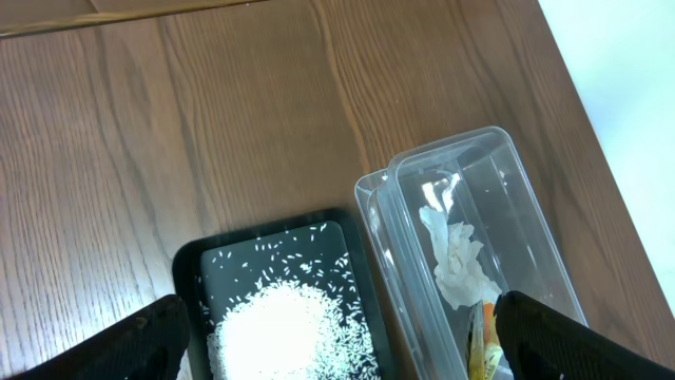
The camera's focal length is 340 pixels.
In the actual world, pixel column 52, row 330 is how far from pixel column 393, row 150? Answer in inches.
The 3D distance between pixel column 52, row 330 and pixel column 393, row 150 comes to 16.3 inches.
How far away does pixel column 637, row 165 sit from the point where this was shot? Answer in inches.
The estimated depth of pixel column 637, row 165 from the camera is 18.1 inches.
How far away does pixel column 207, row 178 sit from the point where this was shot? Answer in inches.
Pixel column 207, row 178 has a depth from the camera of 15.3 inches.
